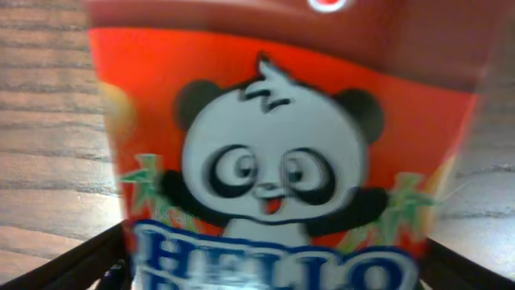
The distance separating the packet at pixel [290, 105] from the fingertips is 68 mm.
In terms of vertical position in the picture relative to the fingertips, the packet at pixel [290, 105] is further up.
